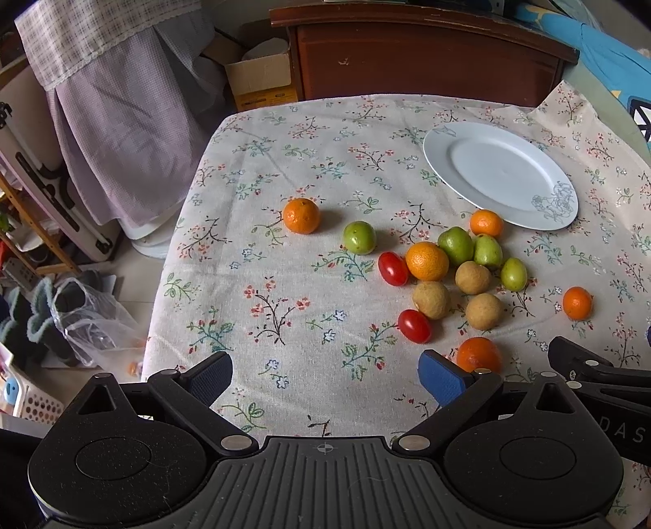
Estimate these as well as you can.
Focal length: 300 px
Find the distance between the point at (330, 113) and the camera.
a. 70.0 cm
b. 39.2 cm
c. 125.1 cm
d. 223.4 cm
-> b
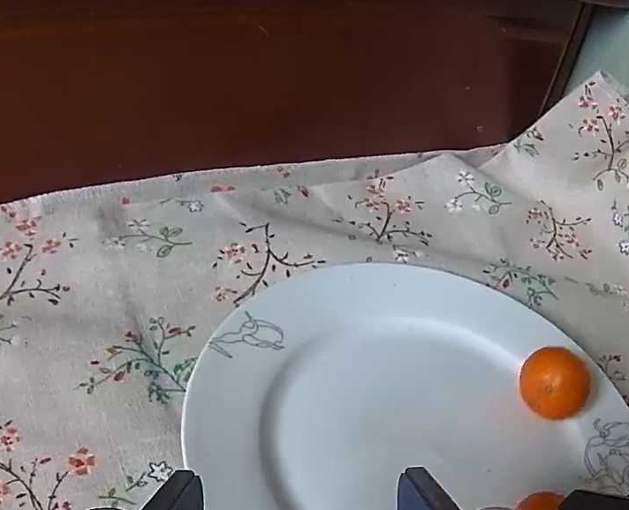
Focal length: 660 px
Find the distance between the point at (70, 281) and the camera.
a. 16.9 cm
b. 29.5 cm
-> b
